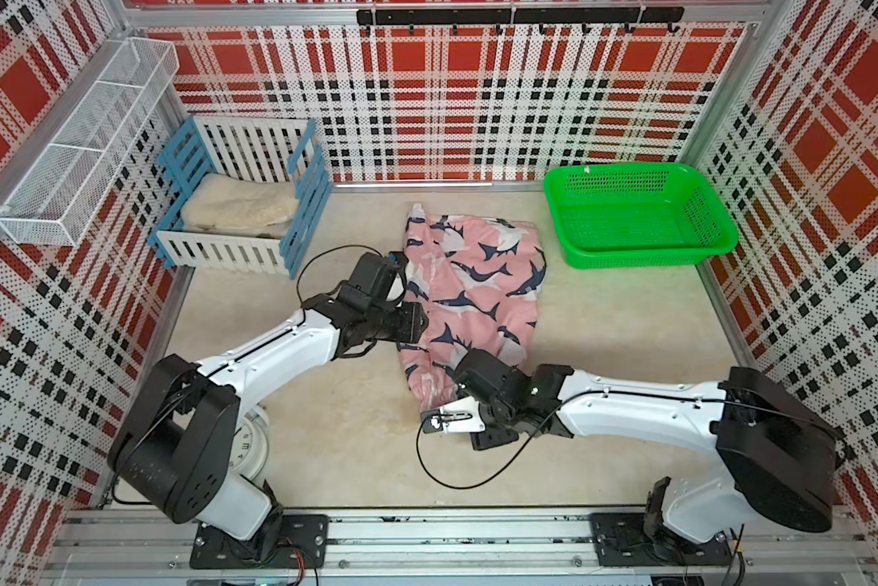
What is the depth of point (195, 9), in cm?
91.5
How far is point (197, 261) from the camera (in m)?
1.06
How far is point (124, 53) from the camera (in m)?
0.89
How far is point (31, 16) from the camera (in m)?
0.72
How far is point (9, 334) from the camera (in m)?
0.68
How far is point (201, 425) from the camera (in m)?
0.44
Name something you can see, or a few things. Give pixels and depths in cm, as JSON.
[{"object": "white wire mesh shelf", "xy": [58, 194], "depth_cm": 70.5}, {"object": "blue and white slatted crate", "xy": [241, 191], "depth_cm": 117.5}, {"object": "green plastic basket", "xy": [632, 216], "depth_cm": 119.5}, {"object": "beige folded towel", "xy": [216, 202], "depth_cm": 114.0}, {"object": "aluminium base rail", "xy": [327, 566], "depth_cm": 73.9}]
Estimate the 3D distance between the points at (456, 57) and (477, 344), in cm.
58.0
